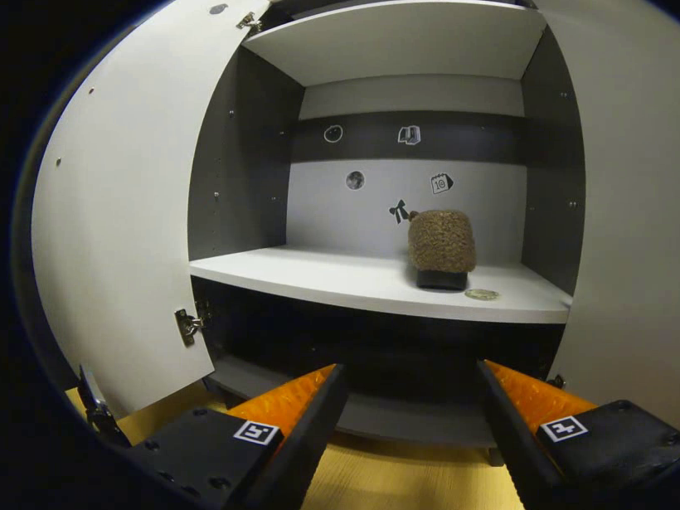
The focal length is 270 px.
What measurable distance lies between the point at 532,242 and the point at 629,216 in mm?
292

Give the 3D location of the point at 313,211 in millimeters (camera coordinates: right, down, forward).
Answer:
(-59, -106, 569)

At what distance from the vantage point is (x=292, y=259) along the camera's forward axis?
16.36 inches

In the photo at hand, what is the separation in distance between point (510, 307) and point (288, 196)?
519 millimetres

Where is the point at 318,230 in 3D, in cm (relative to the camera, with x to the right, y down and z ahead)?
(-4.9, -5.8, 57.2)

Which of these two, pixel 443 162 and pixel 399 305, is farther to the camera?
pixel 443 162

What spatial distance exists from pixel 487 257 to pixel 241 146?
510 millimetres

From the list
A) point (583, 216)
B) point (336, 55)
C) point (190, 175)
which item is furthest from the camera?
point (336, 55)

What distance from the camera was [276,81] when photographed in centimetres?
44.6

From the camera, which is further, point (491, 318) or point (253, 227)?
point (253, 227)

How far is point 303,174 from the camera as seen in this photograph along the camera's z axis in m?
0.565

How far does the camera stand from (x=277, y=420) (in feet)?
0.292

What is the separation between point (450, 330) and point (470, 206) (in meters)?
0.285

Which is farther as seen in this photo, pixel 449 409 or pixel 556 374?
pixel 449 409

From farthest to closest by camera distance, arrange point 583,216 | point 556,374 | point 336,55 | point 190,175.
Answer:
point 336,55, point 190,175, point 583,216, point 556,374

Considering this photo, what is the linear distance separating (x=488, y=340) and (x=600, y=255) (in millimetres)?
408

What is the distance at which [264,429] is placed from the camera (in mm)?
76

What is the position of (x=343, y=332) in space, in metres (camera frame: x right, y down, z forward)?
(0.002, 0.186, 0.550)

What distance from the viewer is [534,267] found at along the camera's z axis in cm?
32.8

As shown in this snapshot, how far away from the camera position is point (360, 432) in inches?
10.13

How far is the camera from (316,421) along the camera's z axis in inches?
3.65

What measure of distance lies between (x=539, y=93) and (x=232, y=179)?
54.2 cm

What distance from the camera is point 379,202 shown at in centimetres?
50.6
